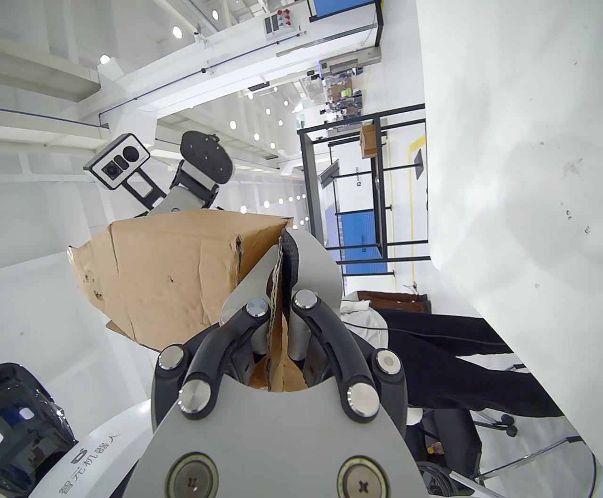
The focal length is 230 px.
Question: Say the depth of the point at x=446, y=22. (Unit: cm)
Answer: 29.4 centimetres

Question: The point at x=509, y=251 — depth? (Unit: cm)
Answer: 23.4 centimetres

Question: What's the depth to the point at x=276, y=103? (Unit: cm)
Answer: 518.6 centimetres

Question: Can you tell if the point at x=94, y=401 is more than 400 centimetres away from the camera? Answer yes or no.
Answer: no

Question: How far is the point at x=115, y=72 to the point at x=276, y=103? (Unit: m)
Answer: 3.271 metres

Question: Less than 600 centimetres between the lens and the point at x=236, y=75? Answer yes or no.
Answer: yes

